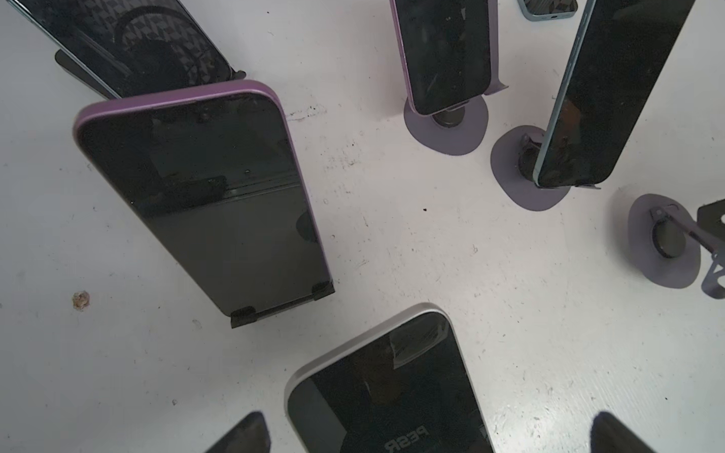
I want to know how far the spot at column 584, row 341 is from the spot at column 674, row 355. [cm]
Answer: 9.2
The spot at column 151, row 58 to the spot at column 118, row 56, how far (cm)?
Answer: 1.7
How much distance separates the camera from the spot at column 75, row 231 (cm)?
Answer: 29.4
So how far away from us is the spot at column 275, row 319 in this picture (cm)?
Answer: 27.6
Could you estimate how far the spot at column 384, row 212 is from the camera (cm)?
Answer: 30.4
In this picture, how far from the camera is the spot at column 674, row 355 (cm)?
Answer: 26.6
how far away is the spot at column 151, row 58 from the camera in this shot
[cm]
Answer: 26.1
How far is the spot at column 584, row 341 from where the picture was taken (cm)?
Answer: 27.0
